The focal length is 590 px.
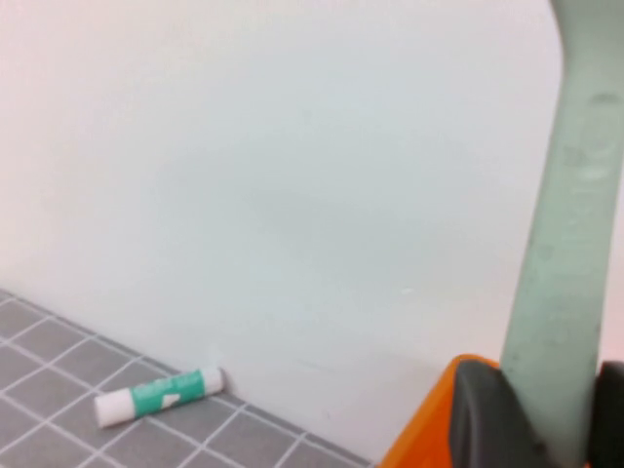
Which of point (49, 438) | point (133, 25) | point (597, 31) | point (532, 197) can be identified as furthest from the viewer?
point (49, 438)

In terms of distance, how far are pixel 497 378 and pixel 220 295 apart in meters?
0.311

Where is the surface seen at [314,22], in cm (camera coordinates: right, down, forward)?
(0.2, -11.5, 30.3)

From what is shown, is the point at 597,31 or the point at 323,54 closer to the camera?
the point at 597,31

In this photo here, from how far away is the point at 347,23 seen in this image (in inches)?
11.62

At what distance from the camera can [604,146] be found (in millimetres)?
120

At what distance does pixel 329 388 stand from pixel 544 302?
26.6 centimetres

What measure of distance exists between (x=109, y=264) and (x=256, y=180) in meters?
0.160

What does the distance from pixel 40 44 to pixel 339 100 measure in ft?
0.742

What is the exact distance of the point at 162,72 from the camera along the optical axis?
0.360m

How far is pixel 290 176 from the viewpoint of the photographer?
13.45 inches

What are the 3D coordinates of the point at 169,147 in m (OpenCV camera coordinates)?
(-0.090, -0.064, 0.378)

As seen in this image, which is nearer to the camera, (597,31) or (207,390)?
(597,31)

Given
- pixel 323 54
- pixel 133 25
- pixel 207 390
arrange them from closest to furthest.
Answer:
pixel 323 54
pixel 133 25
pixel 207 390

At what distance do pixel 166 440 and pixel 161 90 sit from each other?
0.224m

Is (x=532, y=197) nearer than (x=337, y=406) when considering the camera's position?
Yes

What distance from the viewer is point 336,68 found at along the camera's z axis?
0.305 m

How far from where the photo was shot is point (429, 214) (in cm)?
30.8

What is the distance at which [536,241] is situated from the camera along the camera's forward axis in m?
0.132

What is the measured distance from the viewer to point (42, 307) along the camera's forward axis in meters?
0.510

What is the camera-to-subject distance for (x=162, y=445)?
1.257 ft

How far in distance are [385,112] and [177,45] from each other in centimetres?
13.4

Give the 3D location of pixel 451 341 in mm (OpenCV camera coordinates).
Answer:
(78, 52, 327)
